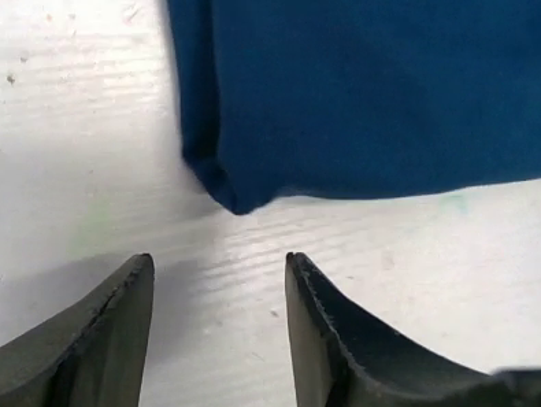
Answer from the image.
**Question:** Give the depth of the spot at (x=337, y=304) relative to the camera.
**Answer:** 4.3 inches

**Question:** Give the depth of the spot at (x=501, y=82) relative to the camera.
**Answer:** 7.7 inches

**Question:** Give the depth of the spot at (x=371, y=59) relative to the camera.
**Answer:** 6.7 inches

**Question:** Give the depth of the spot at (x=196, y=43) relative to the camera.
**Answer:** 6.4 inches

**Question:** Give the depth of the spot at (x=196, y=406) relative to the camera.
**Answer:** 7.2 inches

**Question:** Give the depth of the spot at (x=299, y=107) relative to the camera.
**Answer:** 6.2 inches

